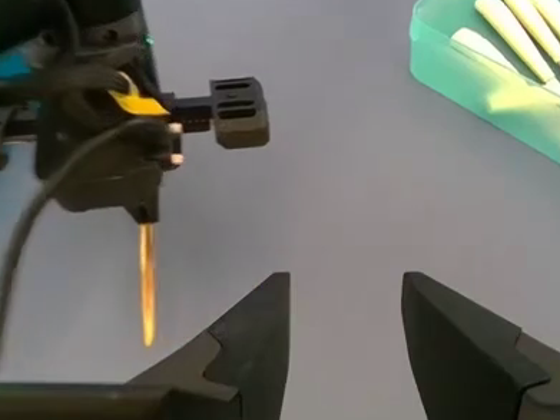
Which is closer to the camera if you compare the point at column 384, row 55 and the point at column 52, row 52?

the point at column 52, row 52

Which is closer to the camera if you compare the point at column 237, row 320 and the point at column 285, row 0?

the point at column 237, row 320

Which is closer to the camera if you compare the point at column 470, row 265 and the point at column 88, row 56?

the point at column 88, row 56

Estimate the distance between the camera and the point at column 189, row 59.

45.3 centimeters

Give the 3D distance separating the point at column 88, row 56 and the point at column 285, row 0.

32.0 centimeters

